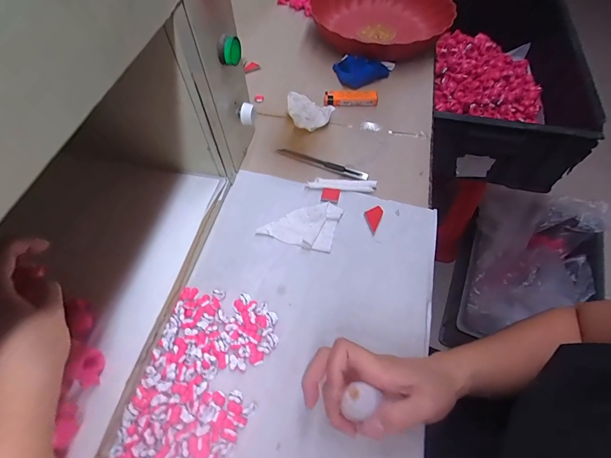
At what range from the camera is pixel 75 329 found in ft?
1.041

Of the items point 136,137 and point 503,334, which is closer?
point 503,334

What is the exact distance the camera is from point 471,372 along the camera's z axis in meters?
0.289

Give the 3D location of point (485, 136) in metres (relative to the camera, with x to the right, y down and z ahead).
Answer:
(0.324, -0.167, 0.605)

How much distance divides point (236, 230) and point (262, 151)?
0.143 m

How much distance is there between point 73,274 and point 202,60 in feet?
1.229

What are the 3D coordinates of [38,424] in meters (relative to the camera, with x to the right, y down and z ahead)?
(-0.154, 0.113, 0.194)

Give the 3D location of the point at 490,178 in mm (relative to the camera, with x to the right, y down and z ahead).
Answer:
(391, -106, 711)

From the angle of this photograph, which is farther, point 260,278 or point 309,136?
point 309,136

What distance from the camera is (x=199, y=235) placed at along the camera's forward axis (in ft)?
1.266

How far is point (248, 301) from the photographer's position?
35.6cm

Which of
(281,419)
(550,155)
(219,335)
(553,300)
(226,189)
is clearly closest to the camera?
(281,419)

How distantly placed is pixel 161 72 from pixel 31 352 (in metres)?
0.244

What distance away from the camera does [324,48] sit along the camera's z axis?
0.573 m

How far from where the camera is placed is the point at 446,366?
29.1 centimetres

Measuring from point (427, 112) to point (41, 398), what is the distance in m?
0.549

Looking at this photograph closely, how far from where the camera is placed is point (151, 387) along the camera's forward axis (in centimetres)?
31.0

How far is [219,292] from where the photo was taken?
36.3 cm

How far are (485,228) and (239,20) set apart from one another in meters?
0.899

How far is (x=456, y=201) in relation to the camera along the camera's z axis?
1.022m

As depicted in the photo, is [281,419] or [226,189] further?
[226,189]

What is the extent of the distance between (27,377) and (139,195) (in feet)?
1.167

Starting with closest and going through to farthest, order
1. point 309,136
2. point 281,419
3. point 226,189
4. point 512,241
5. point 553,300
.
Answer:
point 281,419, point 226,189, point 309,136, point 553,300, point 512,241
